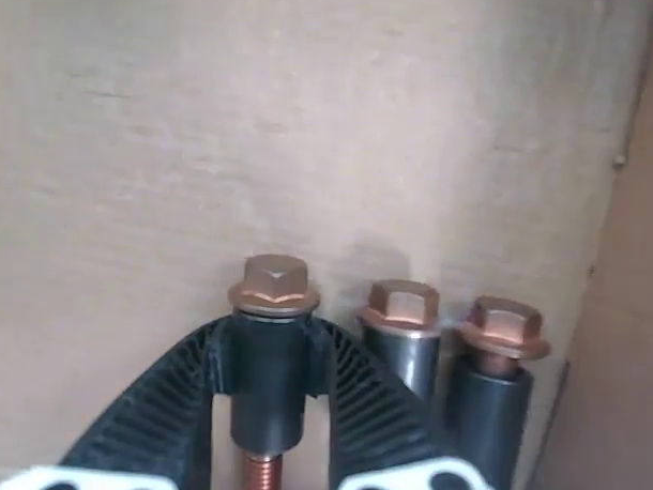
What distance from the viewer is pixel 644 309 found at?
0.125 meters

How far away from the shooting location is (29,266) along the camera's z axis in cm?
14.4

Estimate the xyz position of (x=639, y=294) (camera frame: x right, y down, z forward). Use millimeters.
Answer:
(81, 13, 127)

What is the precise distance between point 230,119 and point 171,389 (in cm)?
7.9

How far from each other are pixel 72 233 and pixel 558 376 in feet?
0.495

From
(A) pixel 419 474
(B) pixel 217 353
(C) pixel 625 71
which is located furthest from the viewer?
(C) pixel 625 71

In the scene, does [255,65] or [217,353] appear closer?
[217,353]

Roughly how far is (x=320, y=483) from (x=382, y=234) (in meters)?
0.077

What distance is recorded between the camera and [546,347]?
0.416ft

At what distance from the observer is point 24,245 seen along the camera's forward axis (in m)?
0.143

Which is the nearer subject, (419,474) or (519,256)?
(419,474)

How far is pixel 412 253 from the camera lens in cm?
14.3

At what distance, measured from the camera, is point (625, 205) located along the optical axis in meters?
0.135

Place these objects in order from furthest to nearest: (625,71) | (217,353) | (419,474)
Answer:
(625,71) > (217,353) > (419,474)

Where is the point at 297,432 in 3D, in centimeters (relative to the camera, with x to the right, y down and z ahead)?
(-0.8, 4.8, 12.5)

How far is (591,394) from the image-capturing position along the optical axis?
13.8 centimetres

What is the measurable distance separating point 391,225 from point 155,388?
78 millimetres

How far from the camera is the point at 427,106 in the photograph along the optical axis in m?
0.138

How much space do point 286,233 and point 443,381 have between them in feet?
0.211

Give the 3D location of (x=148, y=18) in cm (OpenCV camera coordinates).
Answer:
(-5.1, -6.5, 13.8)

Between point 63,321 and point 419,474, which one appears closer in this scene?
point 419,474

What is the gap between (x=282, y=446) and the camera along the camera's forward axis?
123mm

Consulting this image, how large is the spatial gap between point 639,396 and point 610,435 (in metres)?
0.015
